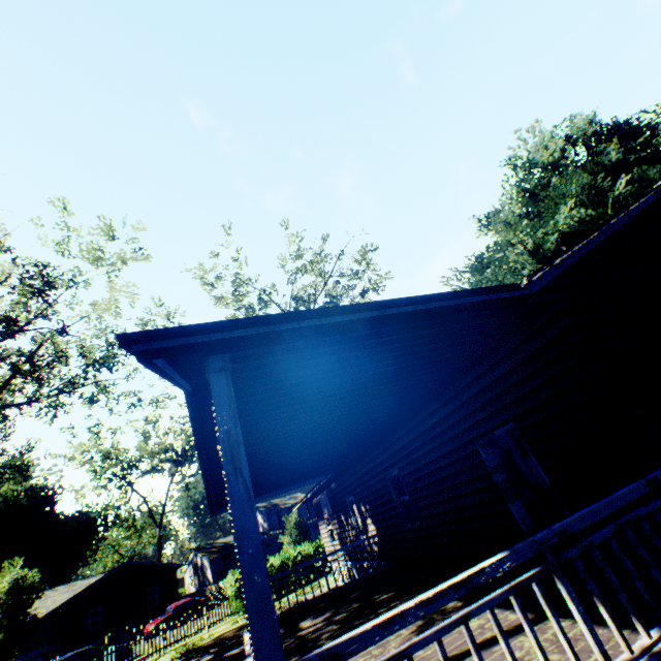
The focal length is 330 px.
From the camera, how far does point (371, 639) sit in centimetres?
237

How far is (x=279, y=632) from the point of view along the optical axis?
2238mm

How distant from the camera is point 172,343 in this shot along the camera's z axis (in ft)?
8.85

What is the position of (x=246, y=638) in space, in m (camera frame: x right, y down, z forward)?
(-2.19, 8.03, 8.61)

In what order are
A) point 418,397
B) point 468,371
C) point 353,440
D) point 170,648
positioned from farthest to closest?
point 170,648
point 353,440
point 418,397
point 468,371

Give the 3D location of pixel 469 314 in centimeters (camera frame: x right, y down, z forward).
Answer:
(187, -22, 445)

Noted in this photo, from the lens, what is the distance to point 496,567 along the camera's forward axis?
2.82 metres

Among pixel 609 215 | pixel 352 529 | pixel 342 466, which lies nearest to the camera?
pixel 342 466

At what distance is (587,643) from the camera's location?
129 inches

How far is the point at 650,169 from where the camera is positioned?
25.4 meters

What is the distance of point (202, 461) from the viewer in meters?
9.65

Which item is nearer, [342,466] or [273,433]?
[273,433]

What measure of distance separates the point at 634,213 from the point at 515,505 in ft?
19.9

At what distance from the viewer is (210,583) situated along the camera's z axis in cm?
4534

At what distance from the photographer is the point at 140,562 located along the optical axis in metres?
35.3

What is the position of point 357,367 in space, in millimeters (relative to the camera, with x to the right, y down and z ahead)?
(391, 524, 4723)

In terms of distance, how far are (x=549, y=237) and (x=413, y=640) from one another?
28323 mm

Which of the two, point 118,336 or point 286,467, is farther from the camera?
point 286,467

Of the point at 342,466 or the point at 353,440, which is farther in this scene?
the point at 342,466

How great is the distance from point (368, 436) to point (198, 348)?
7.35 meters

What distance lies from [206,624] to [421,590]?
900 inches

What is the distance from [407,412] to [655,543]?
5.20 m

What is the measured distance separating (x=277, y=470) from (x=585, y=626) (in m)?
7.44
